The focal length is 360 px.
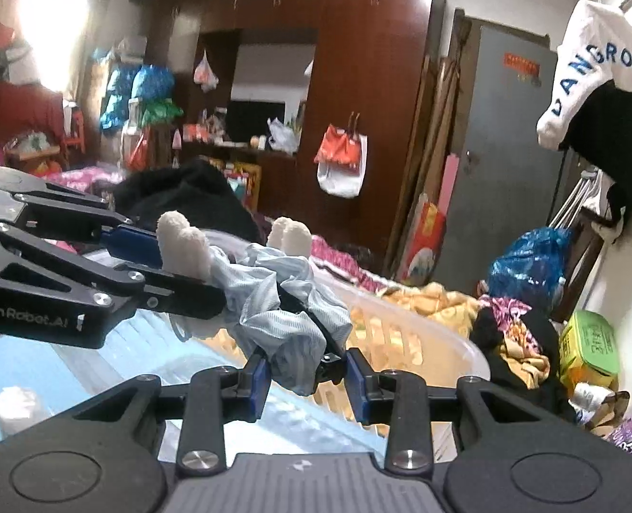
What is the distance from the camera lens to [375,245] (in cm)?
244.3

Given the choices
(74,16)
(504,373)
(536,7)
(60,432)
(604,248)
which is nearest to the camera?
(60,432)

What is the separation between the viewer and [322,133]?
2396 mm

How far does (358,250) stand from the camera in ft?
7.77

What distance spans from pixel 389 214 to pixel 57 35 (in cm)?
342.0

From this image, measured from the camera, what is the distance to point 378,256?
2.45 meters

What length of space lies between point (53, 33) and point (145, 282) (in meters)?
3.75

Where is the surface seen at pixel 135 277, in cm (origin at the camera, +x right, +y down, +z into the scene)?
(-7.1, 0.8, 12.8)

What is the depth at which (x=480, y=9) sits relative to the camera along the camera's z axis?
83.02 inches

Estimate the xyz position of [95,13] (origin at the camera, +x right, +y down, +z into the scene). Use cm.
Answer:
(-218.2, -249.1, 244.7)

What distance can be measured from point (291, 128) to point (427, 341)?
2716mm

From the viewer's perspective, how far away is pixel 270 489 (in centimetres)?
4.4

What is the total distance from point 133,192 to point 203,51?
6.949 ft

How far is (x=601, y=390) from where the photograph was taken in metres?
0.69

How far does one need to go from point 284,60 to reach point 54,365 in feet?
10.34

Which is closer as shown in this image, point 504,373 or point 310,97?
point 504,373

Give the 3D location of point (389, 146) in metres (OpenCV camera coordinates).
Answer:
(0.480, -0.720, 2.226)

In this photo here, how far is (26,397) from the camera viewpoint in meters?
0.16

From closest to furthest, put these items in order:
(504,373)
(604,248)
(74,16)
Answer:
(504,373)
(604,248)
(74,16)

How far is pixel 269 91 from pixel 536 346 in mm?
2918

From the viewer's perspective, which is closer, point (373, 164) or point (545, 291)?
point (545, 291)

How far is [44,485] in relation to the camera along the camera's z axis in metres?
0.03

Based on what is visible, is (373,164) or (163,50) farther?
(163,50)
